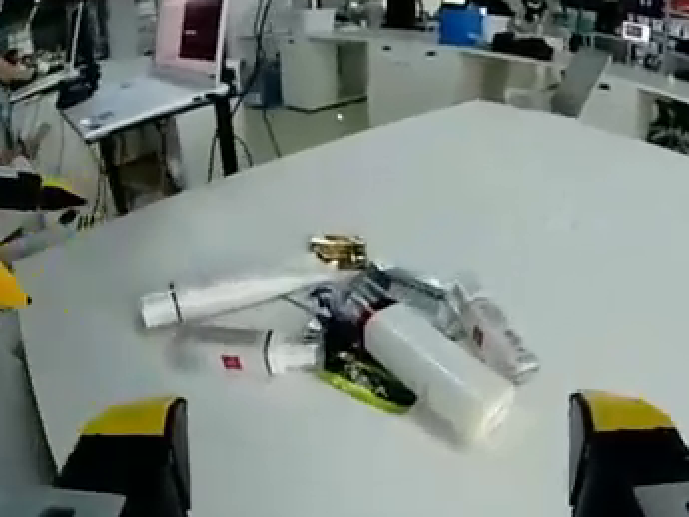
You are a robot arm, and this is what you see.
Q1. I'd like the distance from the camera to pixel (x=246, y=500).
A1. 234 mm

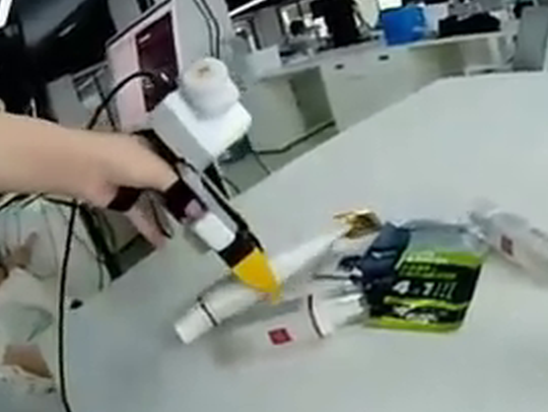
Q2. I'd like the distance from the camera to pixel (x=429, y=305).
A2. 304 mm

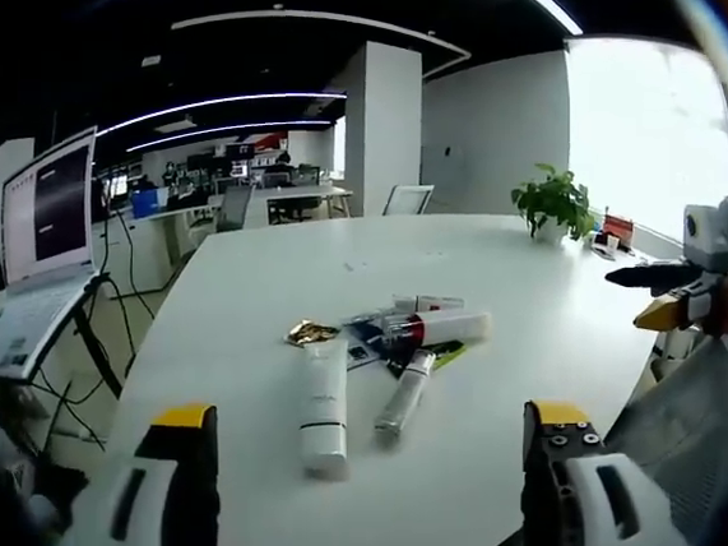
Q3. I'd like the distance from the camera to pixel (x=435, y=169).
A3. 3662 mm

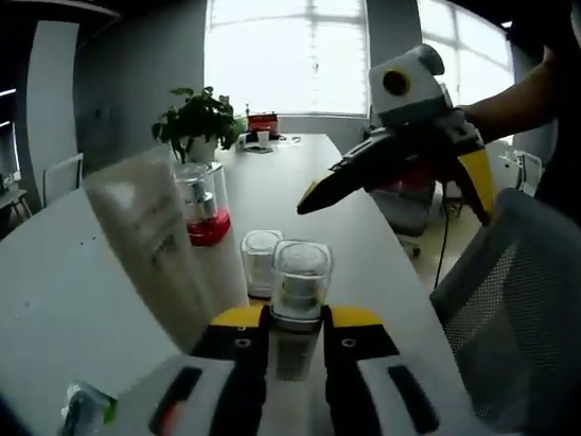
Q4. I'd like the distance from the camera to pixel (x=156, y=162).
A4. 95 mm

